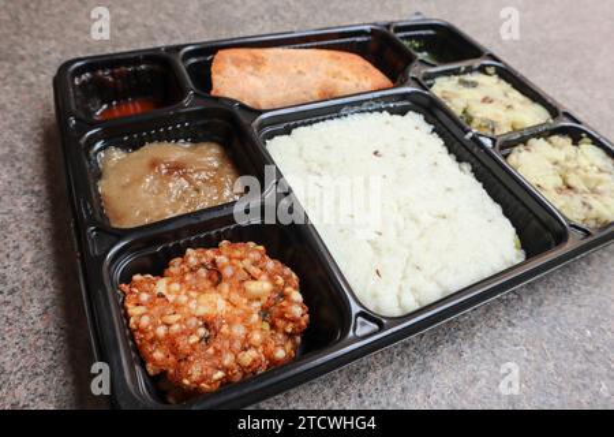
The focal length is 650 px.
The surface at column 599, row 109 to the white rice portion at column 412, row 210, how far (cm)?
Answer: 18 centimetres or so.
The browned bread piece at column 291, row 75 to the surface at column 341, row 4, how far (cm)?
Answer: 15 centimetres or so.
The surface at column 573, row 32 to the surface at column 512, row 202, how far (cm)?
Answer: 25 centimetres or so.
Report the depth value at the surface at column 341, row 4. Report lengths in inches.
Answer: About 19 inches.
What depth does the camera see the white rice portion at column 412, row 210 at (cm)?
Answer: About 31 centimetres from the camera.
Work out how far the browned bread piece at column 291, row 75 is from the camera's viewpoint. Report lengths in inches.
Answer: The camera is 14 inches from the browned bread piece at column 291, row 75.
